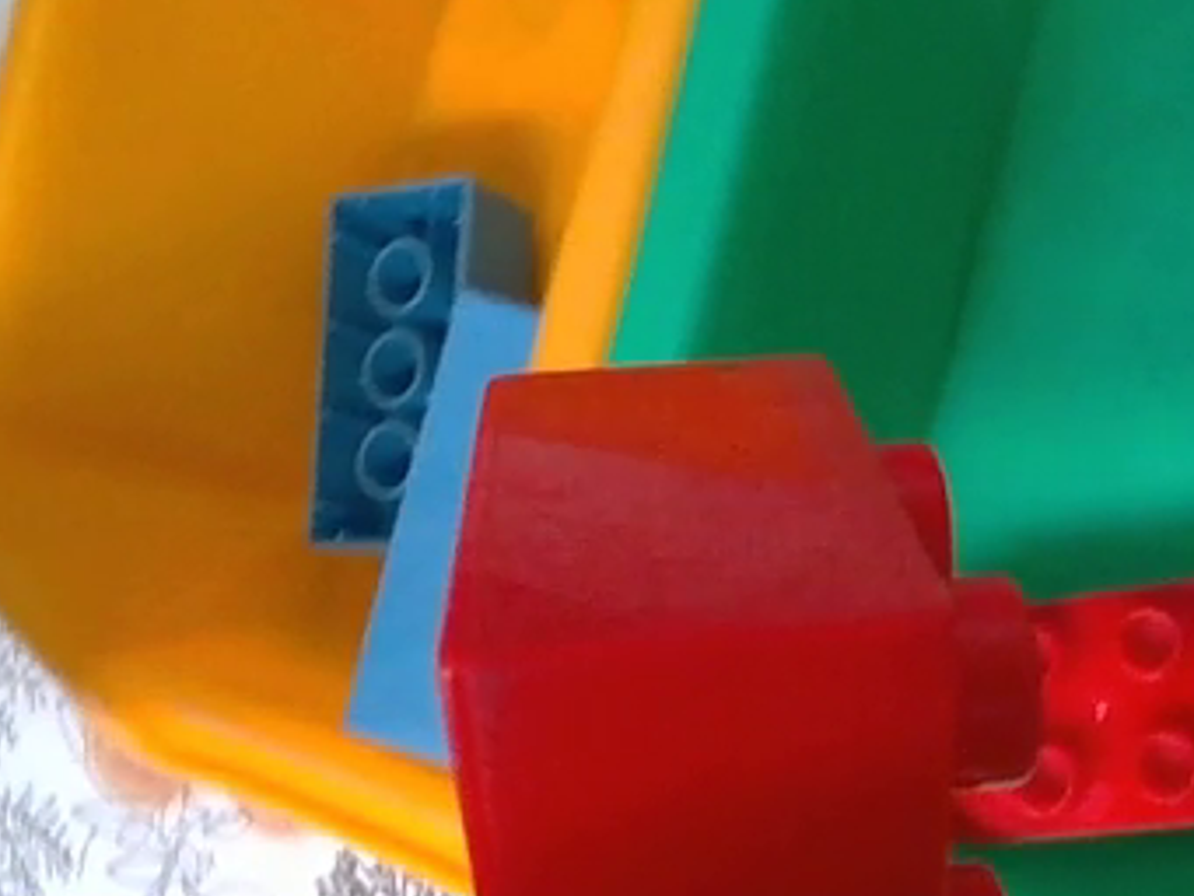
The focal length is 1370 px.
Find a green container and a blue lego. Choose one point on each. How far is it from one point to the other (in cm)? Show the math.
Green container: at (1034, 61), depth ≈ 21.0 cm
Blue lego: at (488, 341), depth ≈ 18.4 cm
Difference in the image plane ≈ 9.3 cm
Depth difference = 21.0 - 18.4 = 2.6 cm
Distance = √(difference in the image plane² + depth difference²) = √(9.3² + 2.6²) = 9.7 cm
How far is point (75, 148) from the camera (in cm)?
20.8
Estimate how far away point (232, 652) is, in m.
0.24
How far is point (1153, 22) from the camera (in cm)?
20.2
